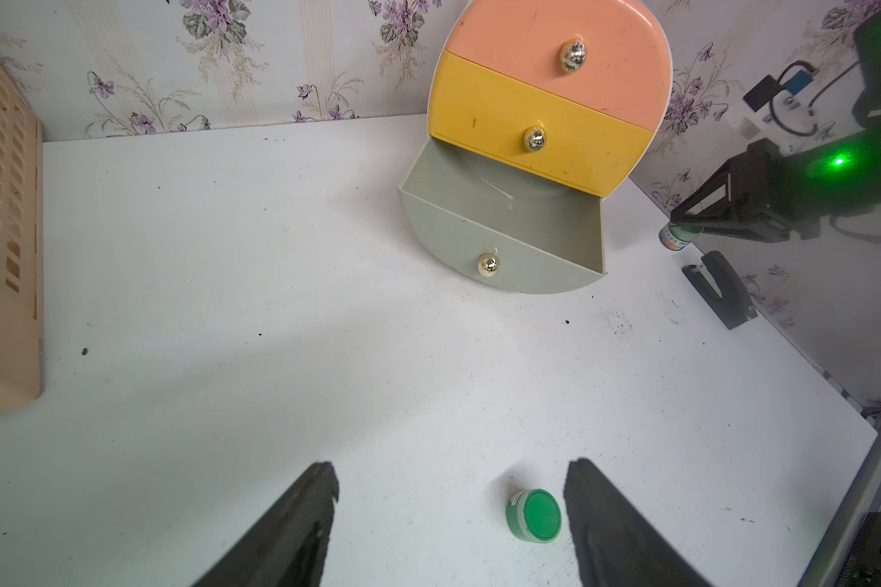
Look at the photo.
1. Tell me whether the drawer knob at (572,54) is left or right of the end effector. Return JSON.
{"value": "right"}
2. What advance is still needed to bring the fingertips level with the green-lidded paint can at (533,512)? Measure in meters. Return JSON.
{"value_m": 0.091}
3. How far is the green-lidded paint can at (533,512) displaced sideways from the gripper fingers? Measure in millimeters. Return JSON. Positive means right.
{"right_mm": 61}
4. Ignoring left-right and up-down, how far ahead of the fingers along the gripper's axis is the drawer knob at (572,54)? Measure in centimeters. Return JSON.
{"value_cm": 26.9}
